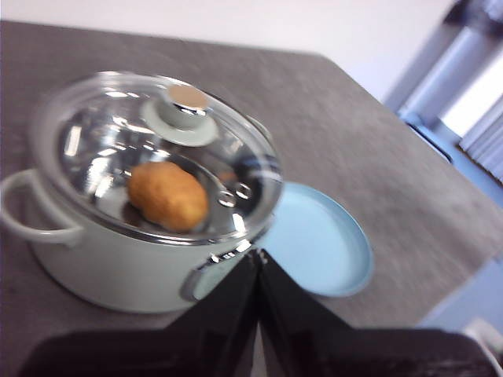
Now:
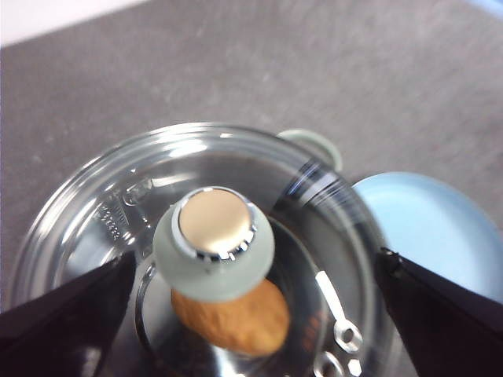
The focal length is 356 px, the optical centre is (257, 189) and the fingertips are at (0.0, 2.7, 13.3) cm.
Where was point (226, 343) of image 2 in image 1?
[160, 206]
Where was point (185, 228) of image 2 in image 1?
[170, 94]
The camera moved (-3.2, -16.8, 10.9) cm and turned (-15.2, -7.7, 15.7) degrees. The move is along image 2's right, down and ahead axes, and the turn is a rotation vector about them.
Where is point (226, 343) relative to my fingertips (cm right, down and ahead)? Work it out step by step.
Match in image 1: (160, 206)
Lens distortion: small
With the camera's turn undone = (160, 206) rotated by (15.2, 7.7, -15.7) degrees = (204, 131)
Shift in y = 131 - 343 = -212 px
Pixels from centre = 131 - 189 = -58 px
Depth = (focal length × move down - pixels from centre × move ahead) / shift = (356 × (-16.8) - (-58) × 10.9) / (-212) = (-5980.8 - (-632.2)) / (-212) = -5348.6 / (-212) = 25.2 cm
Right of the camera = (x - centre x) × depth / focal length = (226 - 257) × 25.2 / 356 = -2.2 cm
Down from the camera = (y - centre y) × depth / focal length = (343 - 189) × 25.2 / 356 = 10.9 cm
From the fingertips = (right, down, depth) - fingertips = (-2.2, 10.9, 25.2) - (0.0, 2.7, 13.3) = (-2.2, 8.2, 11.9) cm
Between the fingers? no
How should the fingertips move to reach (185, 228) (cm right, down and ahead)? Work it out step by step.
Match in image 1: (170, 94)
Lens distortion: small
With the camera's turn undone = (170, 94) rotated by (15.2, 7.7, -15.7) degrees = (175, 12)
Shift in y = 12 - 228 = -216 px
Pixels from centre = 12 - 189 = -177 px
Depth = (focal length × move down - pixels from centre × move ahead) / shift = (356 × (-16.8) - (-177) × 10.9) / (-216) = (-5980.8 - (-1929.3)) / (-216) = -4051.5 / (-216) = 18.8 cm
Right of the camera = (x - centre x) × depth / focal length = (185 - 257) × 18.8 / 356 = -3.8 cm
Down from the camera = (y - centre y) × depth / focal length = (228 - 189) × 18.8 / 356 = 2.1 cm
From the fingertips = (right, down, depth) - fingertips = (-3.8, 2.1, 18.8) - (0.0, 2.7, 13.3) = (-3.8, -0.6, 5.5) cm
Between the fingers? no
